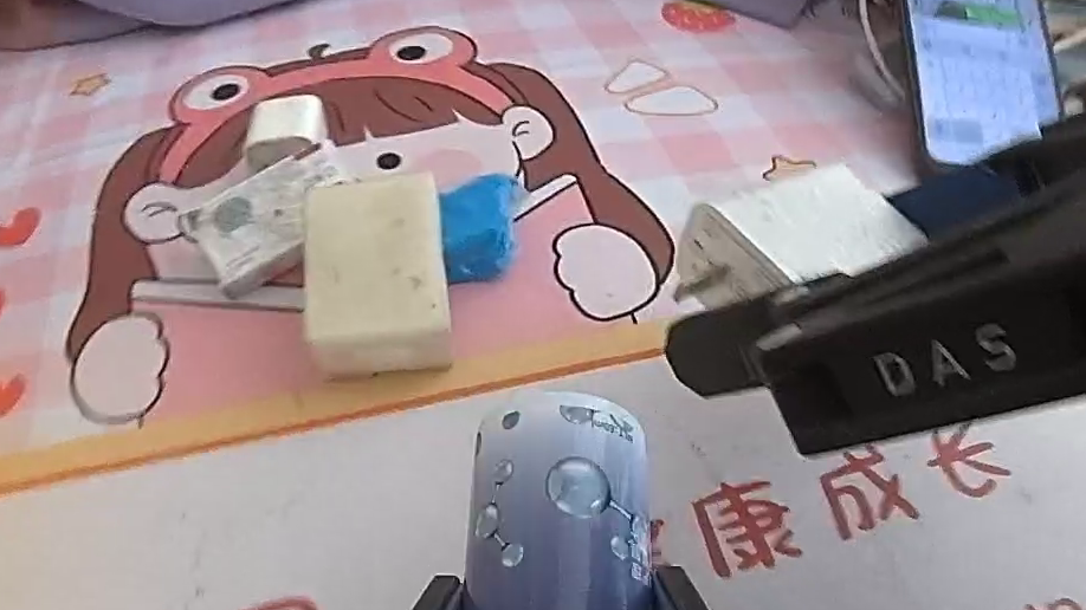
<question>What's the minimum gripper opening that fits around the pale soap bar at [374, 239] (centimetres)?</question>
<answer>Approximately 3.8 cm.</answer>
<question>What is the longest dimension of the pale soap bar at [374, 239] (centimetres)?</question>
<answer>Approximately 5.6 cm.</answer>
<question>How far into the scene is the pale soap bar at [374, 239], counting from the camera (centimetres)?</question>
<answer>Approximately 24.0 cm.</answer>
